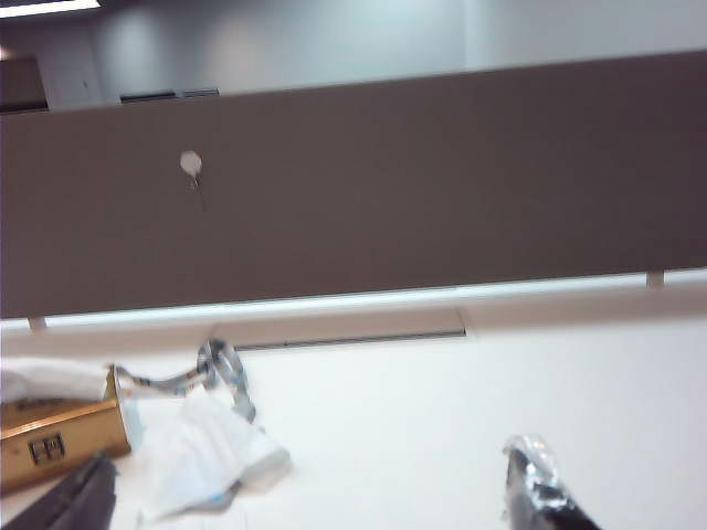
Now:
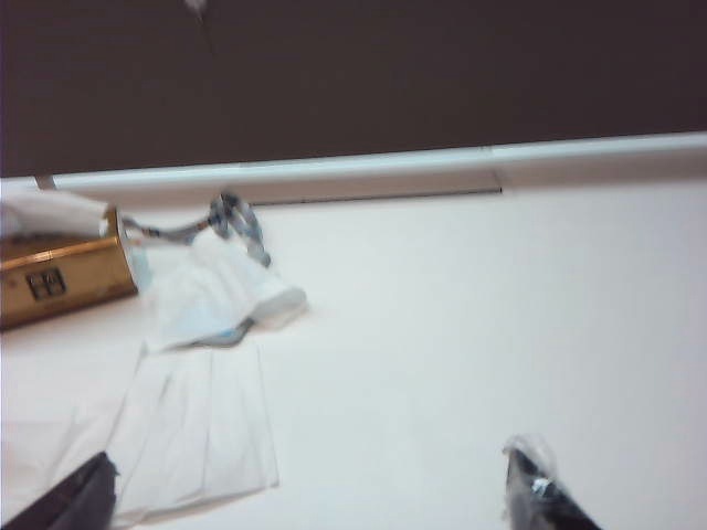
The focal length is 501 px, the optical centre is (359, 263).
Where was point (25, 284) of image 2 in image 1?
[28, 450]
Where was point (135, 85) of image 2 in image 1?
[132, 238]
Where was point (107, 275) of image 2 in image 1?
[104, 437]
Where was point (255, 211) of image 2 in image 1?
[240, 356]
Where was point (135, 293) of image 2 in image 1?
[128, 451]
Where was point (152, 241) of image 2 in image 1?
[143, 390]
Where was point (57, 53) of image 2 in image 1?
[62, 211]
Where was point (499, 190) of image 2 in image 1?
[463, 331]
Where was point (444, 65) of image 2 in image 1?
[410, 220]
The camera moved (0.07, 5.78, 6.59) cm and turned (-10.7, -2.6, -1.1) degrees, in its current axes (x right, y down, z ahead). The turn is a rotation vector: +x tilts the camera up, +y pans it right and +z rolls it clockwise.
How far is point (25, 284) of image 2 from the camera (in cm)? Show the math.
Match in image 1: (28, 450)
Lens distortion: small
Corrected for the turn = (28, 450) rotated by (10.7, 2.6, 1.1) degrees = (72, 340)
Parallax in y = 340 - 284 = 56 px
Pixels from centre = 340 - 263 = 77 px
Depth = (focal length * move down - pixels from centre * move ahead) / parallax = (501 * 5.78 - 77 * 6.59) / 56 = (2895.78 - 507.43) / 56 = 2388.35 / 56 = 42.6 cm
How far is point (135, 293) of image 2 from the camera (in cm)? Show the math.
Match in image 1: (128, 451)
Lens distortion: small
Corrected for the turn = (128, 451) rotated by (10.7, 2.6, 1.1) degrees = (163, 344)
Parallax in y = 344 - 293 = 51 px
Pixels from centre = 344 - 263 = 81 px
Depth = (focal length * move down - pixels from centre * move ahead) / parallax = (501 * 5.78 - 81 * 6.59) / 51 = (2895.78 - 533.79) / 51 = 2361.99 / 51 = 46.3 cm
